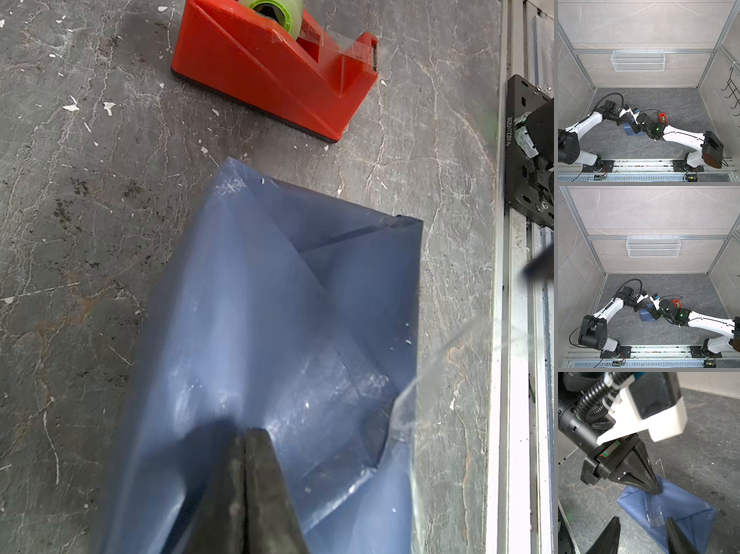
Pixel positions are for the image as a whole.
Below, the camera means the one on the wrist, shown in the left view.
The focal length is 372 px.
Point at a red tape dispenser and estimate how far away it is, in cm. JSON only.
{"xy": [266, 70], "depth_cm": 27.4}
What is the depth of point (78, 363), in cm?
20.1
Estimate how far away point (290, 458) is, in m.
0.09
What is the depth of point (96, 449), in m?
0.19
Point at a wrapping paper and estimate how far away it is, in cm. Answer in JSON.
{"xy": [266, 299], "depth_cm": 10.2}
